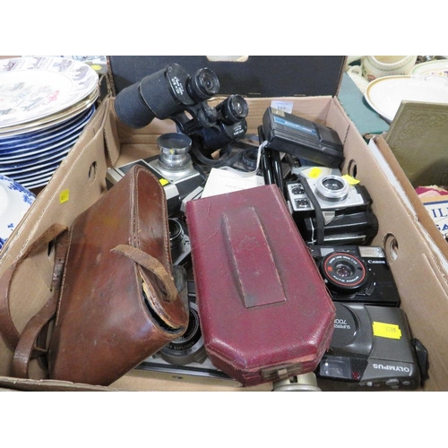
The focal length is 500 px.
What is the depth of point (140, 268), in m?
0.422
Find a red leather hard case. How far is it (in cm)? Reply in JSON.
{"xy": [257, 287], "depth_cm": 44.6}
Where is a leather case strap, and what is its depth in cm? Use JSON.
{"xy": [41, 319], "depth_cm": 46.9}
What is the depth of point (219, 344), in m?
0.431
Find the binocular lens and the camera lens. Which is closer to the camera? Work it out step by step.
Binocular lens: at (204, 83), depth ~ 61.1 cm
Camera lens: at (186, 343), depth ~ 48.8 cm
Comparison: 48.8 < 61.1
Closer to the camera: camera lens
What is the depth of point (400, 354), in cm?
47.6
